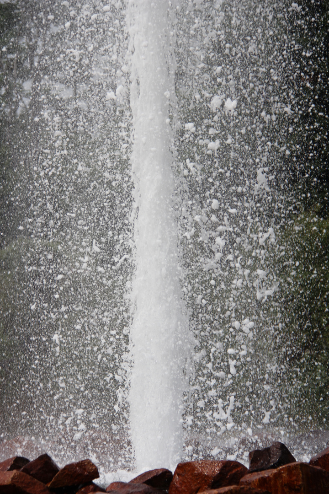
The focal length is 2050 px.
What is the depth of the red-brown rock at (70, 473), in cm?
1137.4
